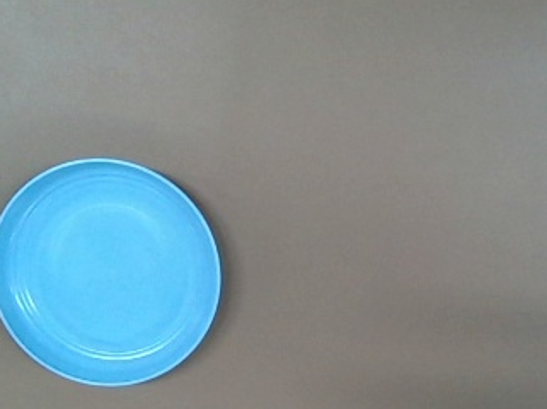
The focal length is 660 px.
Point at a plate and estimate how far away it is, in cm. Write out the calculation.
Position in the image: (104, 258)
Endpoints: (104, 159), (104, 385)
Apparent span = 385 - 159 = 226 px
Actual span ~ 19.7 cm
Distance = focal length * actual span / apparent span = 660 * 19.7 / 226 = 57.5 cm
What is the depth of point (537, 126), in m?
0.559
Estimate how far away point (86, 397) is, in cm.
60.4
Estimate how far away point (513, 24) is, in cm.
54.4
